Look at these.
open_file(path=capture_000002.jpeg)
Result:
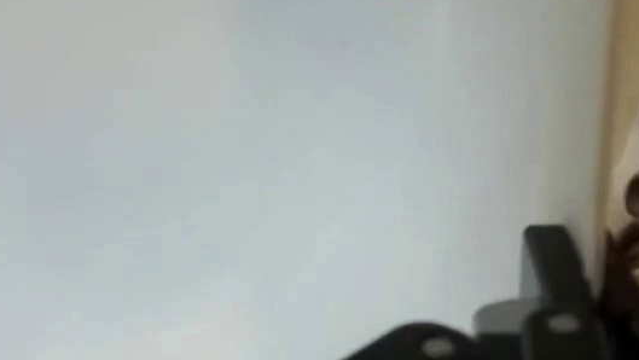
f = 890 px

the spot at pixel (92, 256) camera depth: 17.1cm
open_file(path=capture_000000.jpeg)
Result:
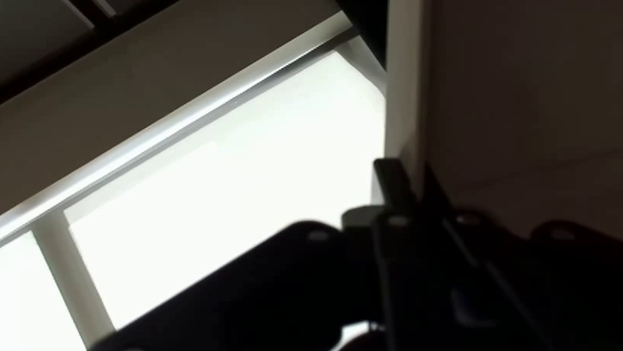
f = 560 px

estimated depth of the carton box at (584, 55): 22.3cm
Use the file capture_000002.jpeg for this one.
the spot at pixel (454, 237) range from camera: 20.9cm
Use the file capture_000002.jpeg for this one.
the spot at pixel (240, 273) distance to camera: 19.2cm
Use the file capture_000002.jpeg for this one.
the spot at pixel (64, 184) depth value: 16.4cm
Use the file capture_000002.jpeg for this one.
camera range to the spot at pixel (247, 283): 19.3cm
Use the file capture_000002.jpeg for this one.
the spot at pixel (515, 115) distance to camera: 18.7cm
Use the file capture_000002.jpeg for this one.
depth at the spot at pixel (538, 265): 14.7cm
